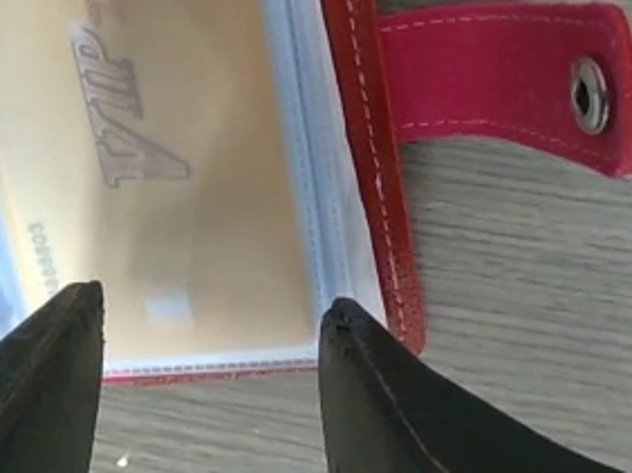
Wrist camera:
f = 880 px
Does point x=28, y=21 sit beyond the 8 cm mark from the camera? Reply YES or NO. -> YES
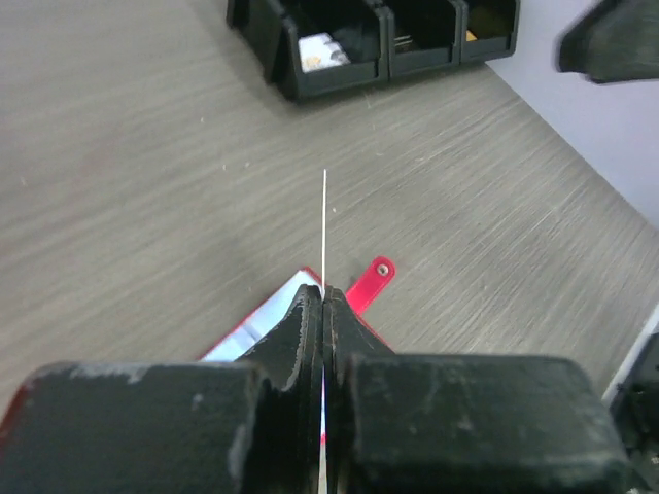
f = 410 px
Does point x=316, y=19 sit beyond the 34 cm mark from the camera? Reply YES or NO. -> YES
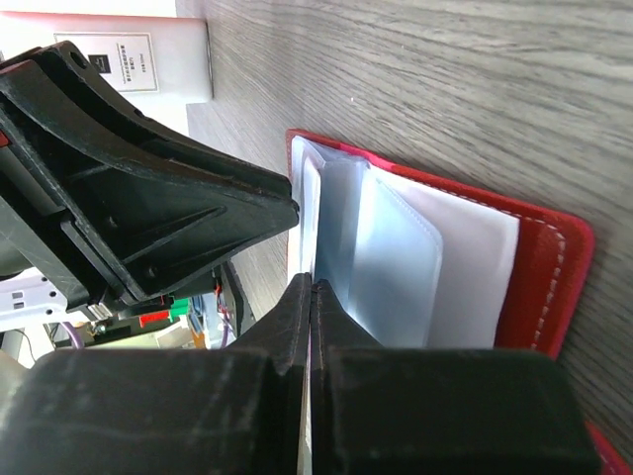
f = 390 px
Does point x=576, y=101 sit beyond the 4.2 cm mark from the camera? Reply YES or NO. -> YES
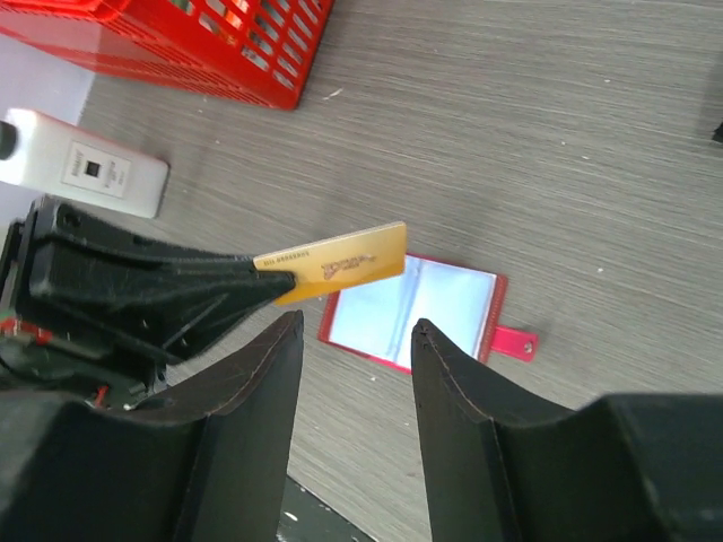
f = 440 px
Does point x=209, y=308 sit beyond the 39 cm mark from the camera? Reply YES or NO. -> NO
